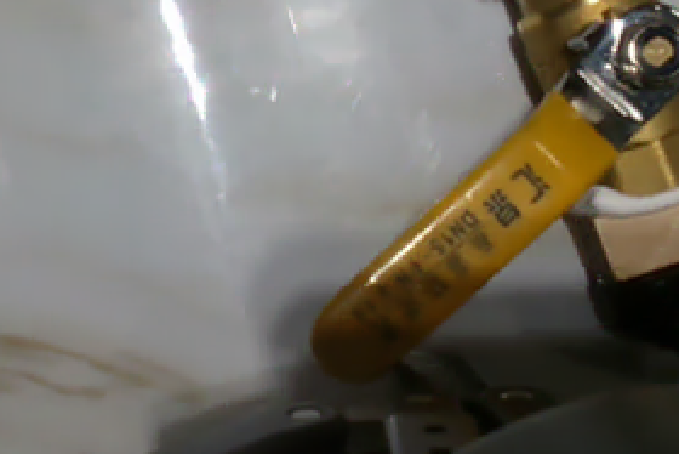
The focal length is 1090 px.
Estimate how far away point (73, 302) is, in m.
0.265
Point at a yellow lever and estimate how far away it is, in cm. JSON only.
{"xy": [648, 49], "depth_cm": 21.8}
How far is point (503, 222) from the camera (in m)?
0.236
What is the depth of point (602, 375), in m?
0.262
